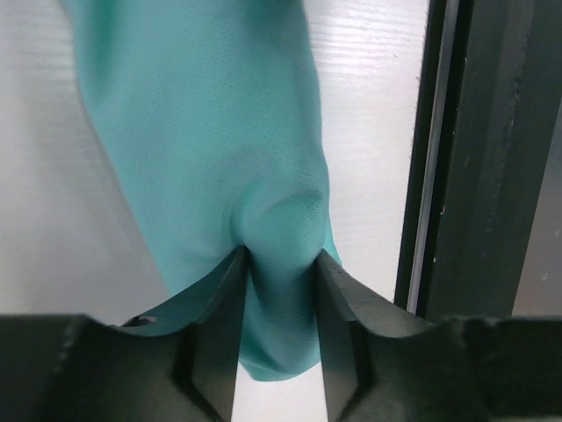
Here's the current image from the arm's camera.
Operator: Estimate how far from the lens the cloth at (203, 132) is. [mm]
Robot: 132
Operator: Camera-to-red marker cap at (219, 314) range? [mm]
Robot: No red marker cap in view
